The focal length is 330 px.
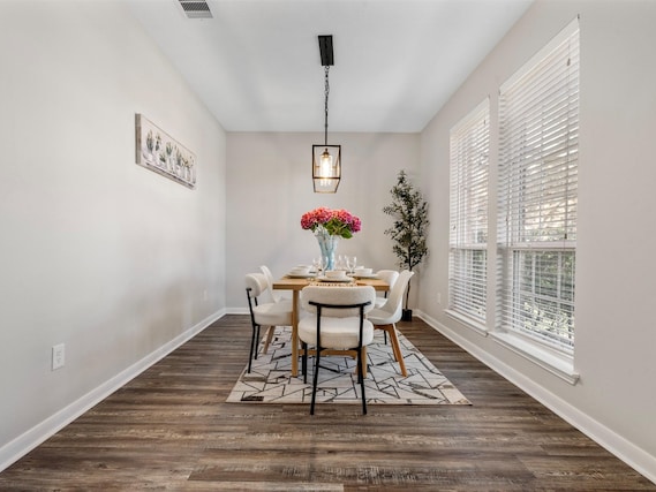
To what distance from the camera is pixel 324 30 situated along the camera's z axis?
2.66 metres

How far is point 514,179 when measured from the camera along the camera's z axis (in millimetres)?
2693

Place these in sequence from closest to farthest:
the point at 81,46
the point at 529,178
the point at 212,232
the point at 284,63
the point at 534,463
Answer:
the point at 534,463 < the point at 81,46 < the point at 529,178 < the point at 284,63 < the point at 212,232

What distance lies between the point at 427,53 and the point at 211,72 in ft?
6.95

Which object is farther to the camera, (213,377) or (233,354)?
(233,354)

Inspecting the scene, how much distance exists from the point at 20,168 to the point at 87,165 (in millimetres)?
483

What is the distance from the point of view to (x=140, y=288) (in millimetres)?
2676

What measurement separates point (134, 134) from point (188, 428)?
2194 millimetres

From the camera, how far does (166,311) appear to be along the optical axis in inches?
125

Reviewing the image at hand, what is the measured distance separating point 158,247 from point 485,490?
2.94 meters

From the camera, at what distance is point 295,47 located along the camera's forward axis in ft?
9.48

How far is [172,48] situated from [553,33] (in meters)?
3.02

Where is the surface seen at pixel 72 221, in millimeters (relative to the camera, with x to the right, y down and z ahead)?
(-1531, -145, 1912)

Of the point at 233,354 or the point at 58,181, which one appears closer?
the point at 58,181

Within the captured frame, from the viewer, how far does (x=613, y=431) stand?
1.74 metres

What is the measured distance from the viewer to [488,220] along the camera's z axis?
3.07m

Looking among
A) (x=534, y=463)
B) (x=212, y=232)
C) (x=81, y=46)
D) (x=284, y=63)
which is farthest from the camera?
(x=212, y=232)

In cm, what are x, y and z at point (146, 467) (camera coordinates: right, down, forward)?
(-87, 106, 155)

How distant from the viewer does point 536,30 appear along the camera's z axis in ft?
7.85

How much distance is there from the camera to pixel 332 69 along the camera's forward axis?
327cm

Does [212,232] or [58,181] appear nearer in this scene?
[58,181]

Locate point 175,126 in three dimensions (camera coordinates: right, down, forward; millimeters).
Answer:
(-1569, -1234, 3321)

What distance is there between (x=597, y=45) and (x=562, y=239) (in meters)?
1.12
